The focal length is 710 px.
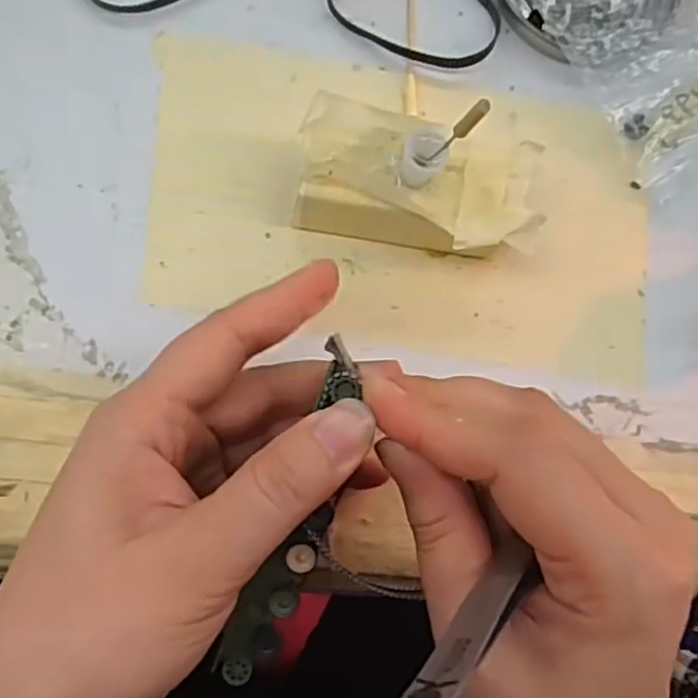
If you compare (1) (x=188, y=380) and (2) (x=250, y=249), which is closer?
(1) (x=188, y=380)

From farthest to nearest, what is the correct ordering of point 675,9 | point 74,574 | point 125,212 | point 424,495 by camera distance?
1. point 675,9
2. point 125,212
3. point 424,495
4. point 74,574

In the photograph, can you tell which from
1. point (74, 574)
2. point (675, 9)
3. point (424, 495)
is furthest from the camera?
point (675, 9)

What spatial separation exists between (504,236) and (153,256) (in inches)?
4.98

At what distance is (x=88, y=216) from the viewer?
26.2 cm

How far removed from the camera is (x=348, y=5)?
0.947 feet

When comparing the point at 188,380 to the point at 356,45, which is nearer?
the point at 188,380

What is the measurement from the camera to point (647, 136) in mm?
288

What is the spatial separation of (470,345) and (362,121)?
0.296ft

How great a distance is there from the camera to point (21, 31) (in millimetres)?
271

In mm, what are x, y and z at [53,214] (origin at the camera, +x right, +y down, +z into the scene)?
(-109, -49, 261)

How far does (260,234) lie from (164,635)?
15.2 cm

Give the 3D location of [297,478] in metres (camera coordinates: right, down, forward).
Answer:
(-0.013, 0.032, 0.172)

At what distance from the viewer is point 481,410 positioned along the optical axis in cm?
17.6

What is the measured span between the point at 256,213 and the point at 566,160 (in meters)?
0.12

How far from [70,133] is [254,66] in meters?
0.07

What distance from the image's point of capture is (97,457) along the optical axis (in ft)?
0.59

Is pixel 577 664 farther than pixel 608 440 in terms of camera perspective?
No

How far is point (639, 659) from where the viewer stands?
158mm

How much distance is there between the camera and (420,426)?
0.570 ft

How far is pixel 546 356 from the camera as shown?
27.2 centimetres

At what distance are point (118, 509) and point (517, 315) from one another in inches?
6.55

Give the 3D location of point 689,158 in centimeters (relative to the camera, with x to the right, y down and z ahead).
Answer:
(13.6, -7.6, 28.7)
